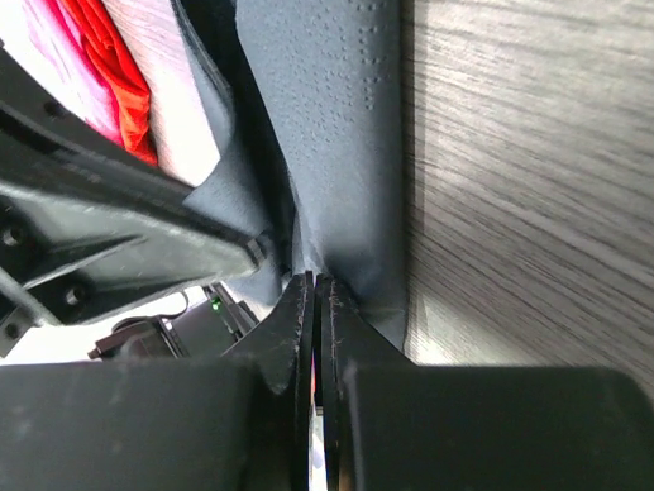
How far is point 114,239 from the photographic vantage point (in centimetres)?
16.0

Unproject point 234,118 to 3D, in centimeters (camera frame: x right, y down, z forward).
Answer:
(-2.5, -3.5, 13.5)

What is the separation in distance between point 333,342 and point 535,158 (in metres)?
0.047

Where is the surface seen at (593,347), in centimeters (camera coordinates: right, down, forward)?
(4.3, 1.7, 8.0)

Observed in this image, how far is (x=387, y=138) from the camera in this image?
0.298 feet

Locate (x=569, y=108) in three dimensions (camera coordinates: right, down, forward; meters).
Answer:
(0.030, -0.017, 0.060)

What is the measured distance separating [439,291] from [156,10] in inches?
6.37

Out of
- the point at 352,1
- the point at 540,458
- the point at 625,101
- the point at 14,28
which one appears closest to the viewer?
the point at 540,458

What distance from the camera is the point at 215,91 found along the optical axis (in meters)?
0.133

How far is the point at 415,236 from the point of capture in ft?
0.366

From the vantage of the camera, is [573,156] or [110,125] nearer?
[573,156]

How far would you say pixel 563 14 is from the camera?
0.054 m

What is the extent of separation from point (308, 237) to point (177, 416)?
11.4cm

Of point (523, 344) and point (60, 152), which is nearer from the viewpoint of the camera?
point (523, 344)

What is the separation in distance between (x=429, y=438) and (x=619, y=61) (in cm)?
4.5

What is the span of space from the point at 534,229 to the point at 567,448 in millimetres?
51

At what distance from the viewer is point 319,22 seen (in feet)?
0.268

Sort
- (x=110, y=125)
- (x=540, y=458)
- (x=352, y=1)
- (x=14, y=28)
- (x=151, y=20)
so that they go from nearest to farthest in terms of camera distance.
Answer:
(x=540, y=458)
(x=352, y=1)
(x=151, y=20)
(x=110, y=125)
(x=14, y=28)

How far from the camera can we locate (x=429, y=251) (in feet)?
0.361

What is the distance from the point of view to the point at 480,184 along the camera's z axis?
8.3 centimetres

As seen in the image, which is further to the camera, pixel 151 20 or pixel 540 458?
pixel 151 20

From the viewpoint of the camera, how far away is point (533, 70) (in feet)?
0.202

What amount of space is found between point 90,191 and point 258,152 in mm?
52
